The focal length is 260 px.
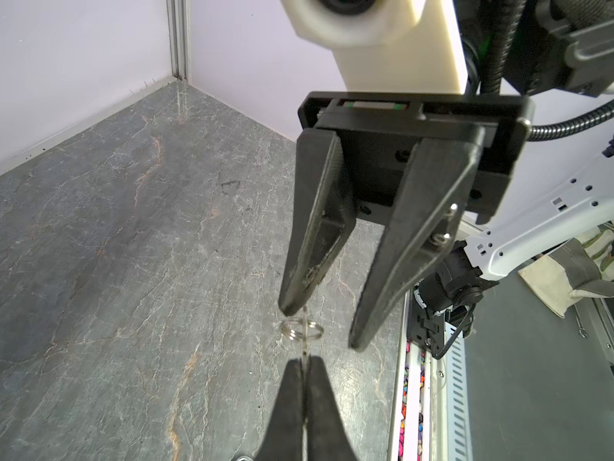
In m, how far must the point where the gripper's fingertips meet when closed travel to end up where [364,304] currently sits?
0.035

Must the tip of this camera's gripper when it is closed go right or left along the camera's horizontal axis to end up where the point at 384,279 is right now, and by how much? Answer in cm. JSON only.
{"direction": "right", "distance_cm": 3.2}

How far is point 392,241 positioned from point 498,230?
0.383 meters

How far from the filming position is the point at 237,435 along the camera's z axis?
32.3 cm

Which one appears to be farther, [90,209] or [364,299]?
[90,209]

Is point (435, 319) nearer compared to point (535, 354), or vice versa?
point (435, 319)

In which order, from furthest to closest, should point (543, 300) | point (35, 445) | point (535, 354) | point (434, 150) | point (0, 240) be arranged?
point (543, 300) → point (535, 354) → point (0, 240) → point (35, 445) → point (434, 150)

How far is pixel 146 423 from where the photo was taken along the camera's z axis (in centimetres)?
30.1

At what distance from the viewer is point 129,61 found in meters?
0.566

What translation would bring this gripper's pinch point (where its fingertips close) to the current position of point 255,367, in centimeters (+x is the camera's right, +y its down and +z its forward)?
(-7.0, 13.3, 27.4)

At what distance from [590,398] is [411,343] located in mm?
393

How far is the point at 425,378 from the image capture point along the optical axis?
447 millimetres

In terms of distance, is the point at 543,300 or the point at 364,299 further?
the point at 543,300

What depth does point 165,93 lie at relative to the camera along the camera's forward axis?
0.628m

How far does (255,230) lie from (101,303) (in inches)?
9.96

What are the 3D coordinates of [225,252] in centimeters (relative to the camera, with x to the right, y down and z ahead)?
(-14.3, 3.6, 45.0)

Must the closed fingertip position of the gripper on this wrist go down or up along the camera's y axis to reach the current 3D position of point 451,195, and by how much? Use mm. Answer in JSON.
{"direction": "up", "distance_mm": 61}

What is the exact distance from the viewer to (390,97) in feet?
0.383

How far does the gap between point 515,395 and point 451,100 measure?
23.24 inches

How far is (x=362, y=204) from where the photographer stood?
15.2 centimetres

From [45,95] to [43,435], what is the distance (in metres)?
0.493

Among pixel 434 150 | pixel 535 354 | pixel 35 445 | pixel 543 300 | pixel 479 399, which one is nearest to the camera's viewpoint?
pixel 434 150

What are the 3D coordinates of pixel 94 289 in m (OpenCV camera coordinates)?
(-0.298, 0.077, 0.355)

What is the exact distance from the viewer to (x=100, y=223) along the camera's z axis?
0.407 meters

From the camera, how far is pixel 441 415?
42.0 centimetres

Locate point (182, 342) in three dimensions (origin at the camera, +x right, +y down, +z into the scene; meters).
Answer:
(-0.173, 0.145, 0.357)

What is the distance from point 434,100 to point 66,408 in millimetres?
438
